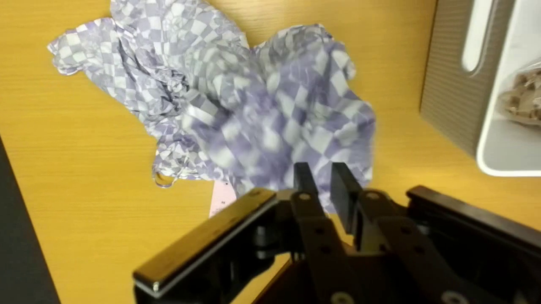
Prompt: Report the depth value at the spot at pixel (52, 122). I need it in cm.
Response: 46.7cm

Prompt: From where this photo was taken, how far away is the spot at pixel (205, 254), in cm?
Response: 9.1cm

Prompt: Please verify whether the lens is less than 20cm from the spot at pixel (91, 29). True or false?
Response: false

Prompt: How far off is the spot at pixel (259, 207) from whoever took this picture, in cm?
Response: 11.5cm

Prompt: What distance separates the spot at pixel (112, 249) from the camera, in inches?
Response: 21.6in

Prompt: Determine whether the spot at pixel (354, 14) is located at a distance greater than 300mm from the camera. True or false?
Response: true

